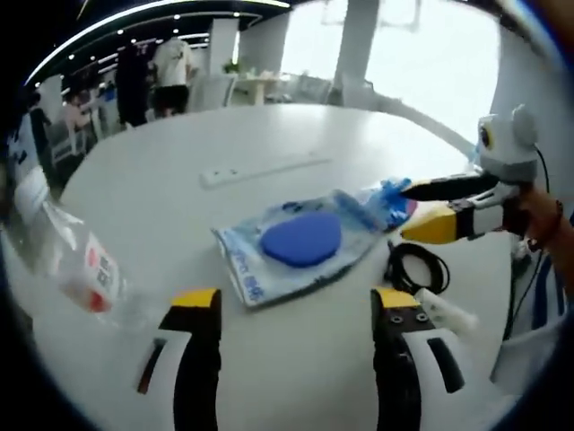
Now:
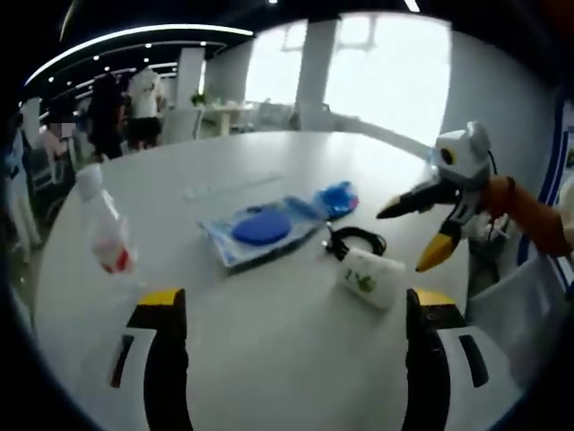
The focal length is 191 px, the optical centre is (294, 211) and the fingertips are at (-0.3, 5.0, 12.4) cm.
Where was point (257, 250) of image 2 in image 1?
[295, 278]
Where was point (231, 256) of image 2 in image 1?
[256, 287]
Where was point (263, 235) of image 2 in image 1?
[304, 251]
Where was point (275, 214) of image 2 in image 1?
[322, 216]
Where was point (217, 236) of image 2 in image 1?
[237, 251]
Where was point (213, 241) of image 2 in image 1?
[231, 260]
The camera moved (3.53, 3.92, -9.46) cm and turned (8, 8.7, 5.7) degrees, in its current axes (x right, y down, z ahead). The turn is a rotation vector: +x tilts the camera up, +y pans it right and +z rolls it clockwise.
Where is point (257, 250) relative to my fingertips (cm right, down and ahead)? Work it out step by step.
Same point in image 1: (295, 278)
Lens distortion: small
Corrected for the turn = (295, 278) rotated by (-8, -8.7, -5.7) degrees = (274, 311)
Parallax in y = 311 − 250 = 61 px
Pixels from centre = 311 − 211 = 100 px
Depth = (focal length × move down − pixels from centre × move ahead) ÷ parallax = (191 × 3.92 − 100 × (-9.46)) ÷ 61 = (748.72 − (-946)) ÷ 61 = 1694.72 ÷ 61 = 27.8 cm
Right of the camera ≈ -5.5 cm
Down from the camera ≈ 5.9 cm
From the fingertips = (right, down, depth) − fingertips = (-5.5, 5.9, 27.8) − (-0.3, 5.0, 12.4) = (-5.2, 0.9, 15.4) cm
Would closing now pinch that exact spot? no
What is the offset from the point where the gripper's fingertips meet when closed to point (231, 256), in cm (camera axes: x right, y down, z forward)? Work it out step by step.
Same point in image 1: (256, 287)
Lens distortion: small
Corrected for the turn = (256, 287) rotated by (-8, -8.7, -5.7) degrees = (231, 330)
Parallax in y = 330 − 256 = 74 px
Pixels from centre = 330 − 211 = 119 px
Depth = (focal length × move down − pixels from centre × move ahead) ÷ parallax = (191 × 3.92 − 119 × (-9.46)) ÷ 74 = (748.72 − (-1125.74)) ÷ 74 = 1874.46 ÷ 74 = 25.3 cm
Right of the camera ≈ -8.9 cm
Down from the camera ≈ 6.3 cm
From the fingertips = (right, down, depth) − fingertips = (-8.9, 6.3, 25.3) − (-0.3, 5.0, 12.4) = (-8.6, 1.3, 12.9) cm
Would closing now pinch that exact spot? no
